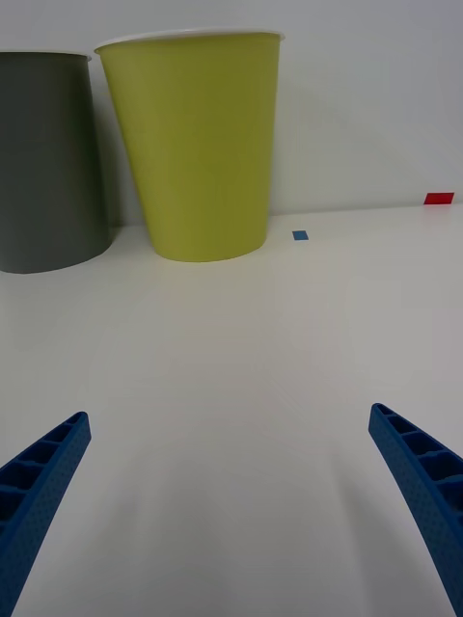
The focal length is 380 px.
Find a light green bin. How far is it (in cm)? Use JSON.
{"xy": [198, 146], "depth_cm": 39.1}
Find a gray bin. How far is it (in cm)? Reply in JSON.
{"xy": [43, 164], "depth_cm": 41.9}
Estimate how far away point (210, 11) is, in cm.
47.2
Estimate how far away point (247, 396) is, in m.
0.256
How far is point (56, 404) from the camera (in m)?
0.262
